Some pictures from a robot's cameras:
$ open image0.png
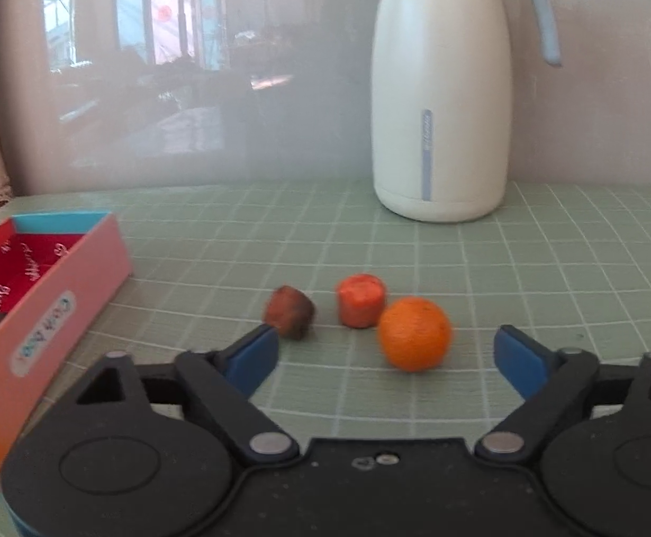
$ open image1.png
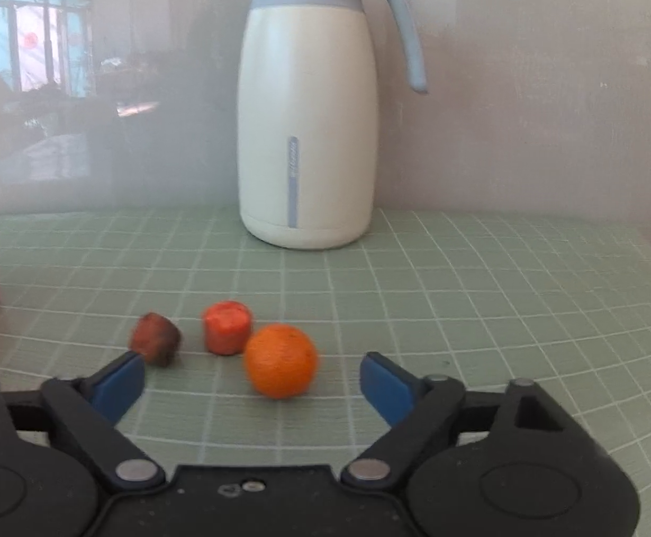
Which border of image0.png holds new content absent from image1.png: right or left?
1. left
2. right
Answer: 1. left
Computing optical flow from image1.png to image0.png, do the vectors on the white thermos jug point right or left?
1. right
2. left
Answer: 1. right
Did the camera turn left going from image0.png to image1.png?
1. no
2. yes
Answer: 1. no
